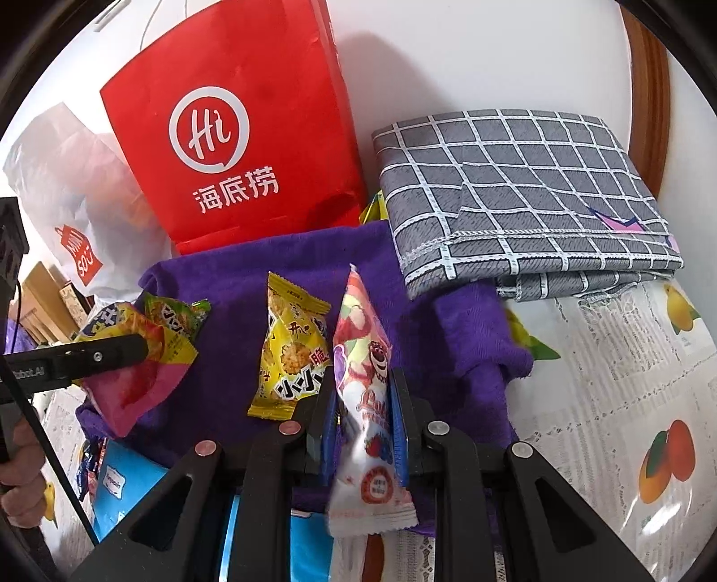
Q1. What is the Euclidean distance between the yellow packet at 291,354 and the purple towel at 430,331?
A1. 3.6 inches.

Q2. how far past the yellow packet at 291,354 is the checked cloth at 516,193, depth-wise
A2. 2.2 inches.

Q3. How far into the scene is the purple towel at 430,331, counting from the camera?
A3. 7.0 inches.

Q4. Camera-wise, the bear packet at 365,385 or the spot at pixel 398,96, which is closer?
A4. The bear packet at 365,385.

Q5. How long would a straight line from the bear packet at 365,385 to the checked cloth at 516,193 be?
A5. 8.1 inches.

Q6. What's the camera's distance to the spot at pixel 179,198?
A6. 8.8 inches.

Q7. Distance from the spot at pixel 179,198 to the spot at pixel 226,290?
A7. 4.4 inches.

